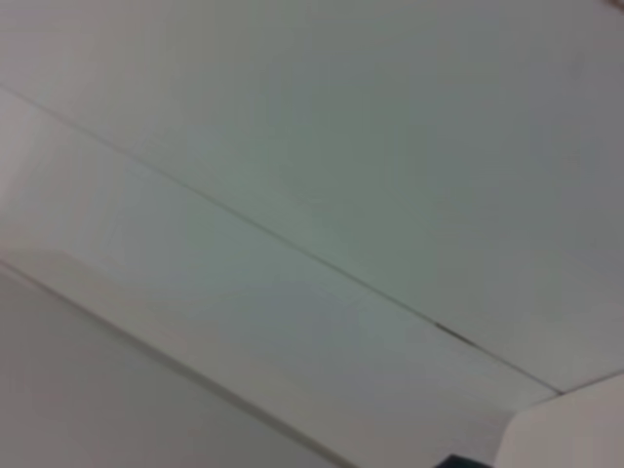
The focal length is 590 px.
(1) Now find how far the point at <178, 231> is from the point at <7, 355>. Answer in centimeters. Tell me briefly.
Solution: Approximately 82 cm.
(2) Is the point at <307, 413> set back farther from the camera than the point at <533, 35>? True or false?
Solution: true
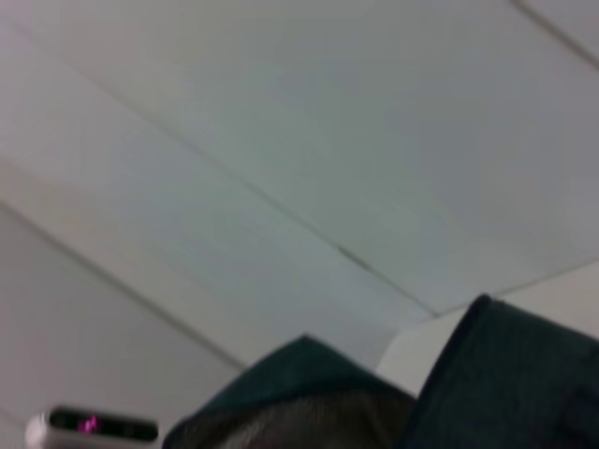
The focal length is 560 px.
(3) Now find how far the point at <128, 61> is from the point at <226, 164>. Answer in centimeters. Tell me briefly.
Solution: Approximately 14 cm.
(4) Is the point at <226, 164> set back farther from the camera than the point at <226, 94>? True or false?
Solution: true
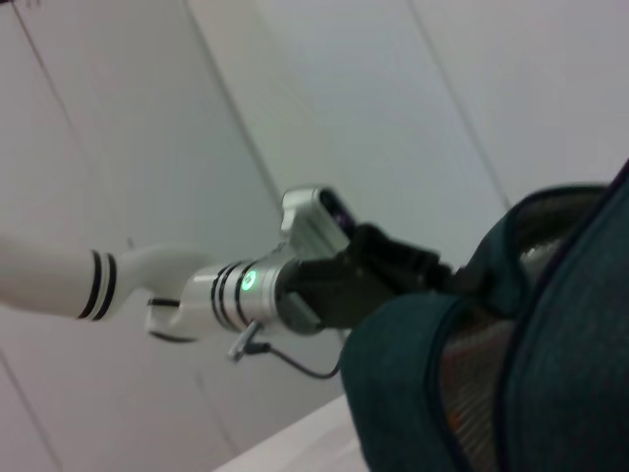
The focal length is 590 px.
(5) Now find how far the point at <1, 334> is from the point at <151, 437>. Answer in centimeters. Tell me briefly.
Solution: Approximately 40 cm.
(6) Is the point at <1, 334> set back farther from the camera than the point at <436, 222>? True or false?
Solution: true
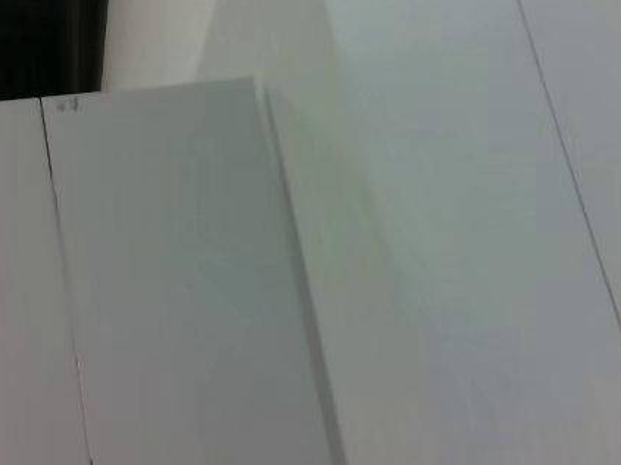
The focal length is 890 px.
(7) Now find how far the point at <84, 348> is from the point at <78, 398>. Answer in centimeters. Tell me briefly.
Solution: Approximately 8 cm.
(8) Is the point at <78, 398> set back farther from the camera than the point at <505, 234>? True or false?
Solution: true
